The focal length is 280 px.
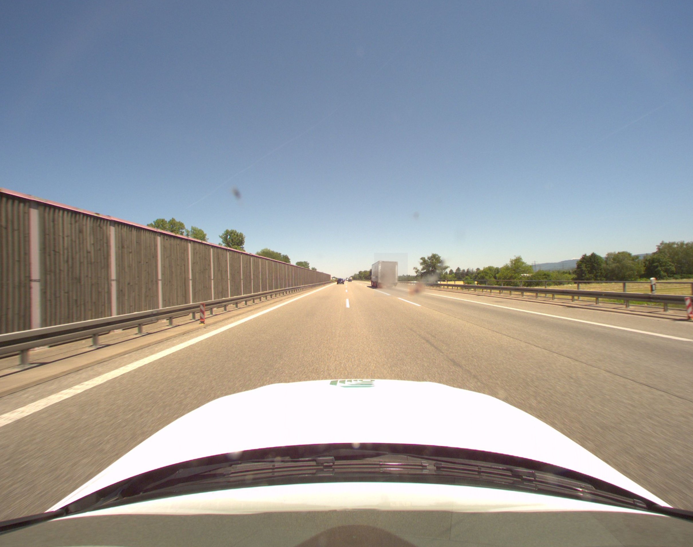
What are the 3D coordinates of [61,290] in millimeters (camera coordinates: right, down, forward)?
(-6769, 403, 6655)

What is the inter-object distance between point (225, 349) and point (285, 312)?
6646 millimetres

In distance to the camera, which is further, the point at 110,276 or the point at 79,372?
the point at 110,276

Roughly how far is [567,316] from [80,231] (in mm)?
15355

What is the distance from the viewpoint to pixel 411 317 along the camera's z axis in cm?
1019

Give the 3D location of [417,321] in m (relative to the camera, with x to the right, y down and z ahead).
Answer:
(2.41, 1.59, 9.37)

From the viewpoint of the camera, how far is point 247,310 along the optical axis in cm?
1314

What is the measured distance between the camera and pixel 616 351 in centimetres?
531

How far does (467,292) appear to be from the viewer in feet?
80.4

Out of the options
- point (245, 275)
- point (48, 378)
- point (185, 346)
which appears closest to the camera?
point (48, 378)

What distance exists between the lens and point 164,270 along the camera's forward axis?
34.1 ft

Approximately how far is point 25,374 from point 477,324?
9997mm

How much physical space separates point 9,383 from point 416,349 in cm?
658

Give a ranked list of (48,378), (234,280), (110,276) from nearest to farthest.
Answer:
(48,378) → (110,276) → (234,280)

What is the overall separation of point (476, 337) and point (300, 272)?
3589cm

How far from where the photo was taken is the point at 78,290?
7.09 metres

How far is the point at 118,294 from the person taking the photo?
328 inches

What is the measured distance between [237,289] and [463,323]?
44.5 ft

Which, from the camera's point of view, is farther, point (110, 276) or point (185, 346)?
point (110, 276)

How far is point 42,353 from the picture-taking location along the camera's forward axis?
576 centimetres

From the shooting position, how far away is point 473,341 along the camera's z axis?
6.27 meters

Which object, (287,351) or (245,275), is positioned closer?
(287,351)

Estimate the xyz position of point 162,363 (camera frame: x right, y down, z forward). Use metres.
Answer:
(-3.37, 1.63, 5.09)
